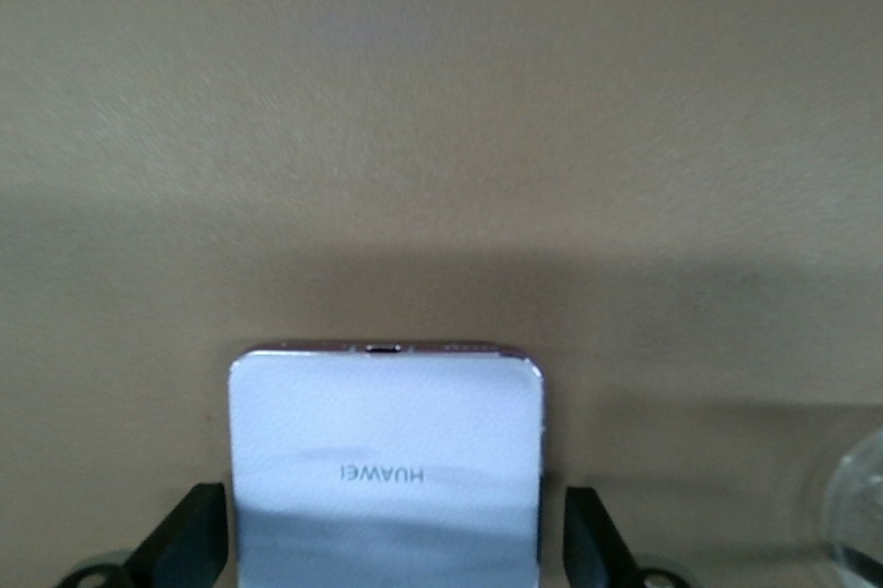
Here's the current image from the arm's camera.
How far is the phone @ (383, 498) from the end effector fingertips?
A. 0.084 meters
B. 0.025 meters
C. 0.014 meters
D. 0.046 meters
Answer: B. 0.025 meters
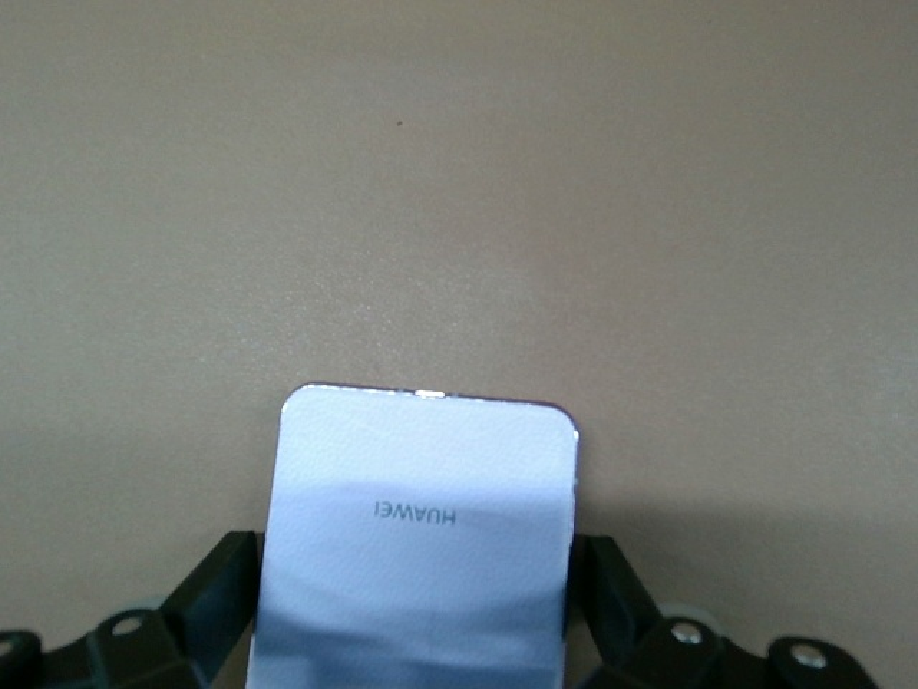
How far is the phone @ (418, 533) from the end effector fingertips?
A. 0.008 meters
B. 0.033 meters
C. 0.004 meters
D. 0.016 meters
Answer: B. 0.033 meters
